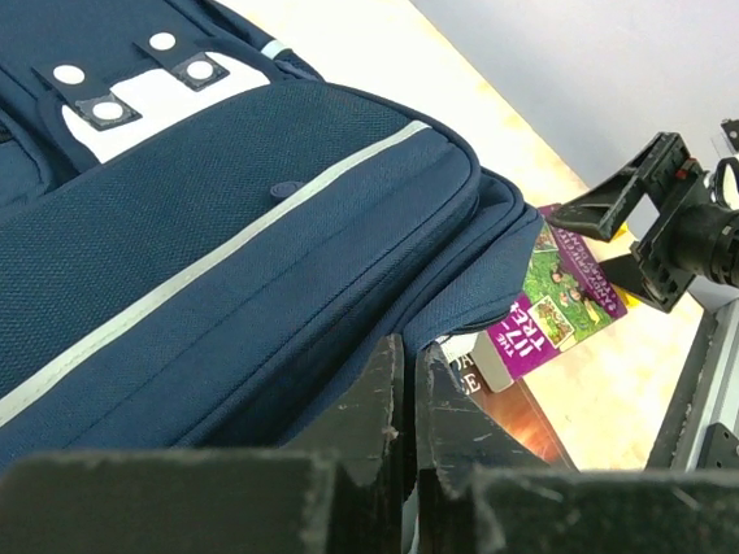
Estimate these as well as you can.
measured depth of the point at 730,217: 16 in
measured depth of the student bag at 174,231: 9 in
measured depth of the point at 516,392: 17 in
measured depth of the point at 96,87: 12 in
